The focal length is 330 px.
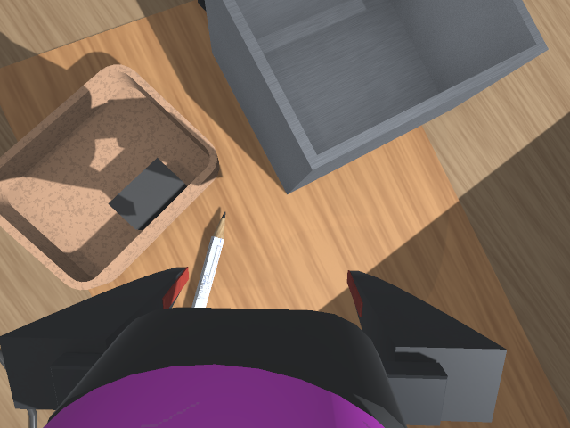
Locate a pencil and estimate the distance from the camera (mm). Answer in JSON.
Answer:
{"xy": [209, 266], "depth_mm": 214}

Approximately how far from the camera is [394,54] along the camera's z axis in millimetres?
251

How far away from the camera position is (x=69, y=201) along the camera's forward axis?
0.690 feet

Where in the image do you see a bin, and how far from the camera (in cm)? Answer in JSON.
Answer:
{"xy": [359, 69], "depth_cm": 24.6}

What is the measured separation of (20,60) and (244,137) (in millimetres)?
156

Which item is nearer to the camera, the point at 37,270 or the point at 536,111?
the point at 37,270

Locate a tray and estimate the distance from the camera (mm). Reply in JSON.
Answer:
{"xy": [92, 169], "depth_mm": 214}

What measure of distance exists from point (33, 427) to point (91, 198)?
0.469 feet

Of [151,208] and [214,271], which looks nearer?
[151,208]

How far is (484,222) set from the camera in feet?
0.836

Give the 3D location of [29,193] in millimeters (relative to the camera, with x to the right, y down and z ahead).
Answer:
(-163, -13, 207)

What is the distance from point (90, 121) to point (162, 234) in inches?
3.47

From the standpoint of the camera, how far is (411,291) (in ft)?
0.790

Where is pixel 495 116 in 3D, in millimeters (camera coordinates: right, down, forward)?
(171, -79, 264)

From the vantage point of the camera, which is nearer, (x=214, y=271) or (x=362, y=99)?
(x=214, y=271)

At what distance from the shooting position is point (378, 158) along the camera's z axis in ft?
0.807

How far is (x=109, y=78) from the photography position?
0.669 feet

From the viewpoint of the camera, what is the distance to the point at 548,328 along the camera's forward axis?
0.255 meters

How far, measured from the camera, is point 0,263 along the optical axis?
20.6 centimetres

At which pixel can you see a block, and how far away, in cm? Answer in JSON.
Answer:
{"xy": [148, 195], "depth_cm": 19.7}

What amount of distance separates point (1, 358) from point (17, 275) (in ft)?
0.164
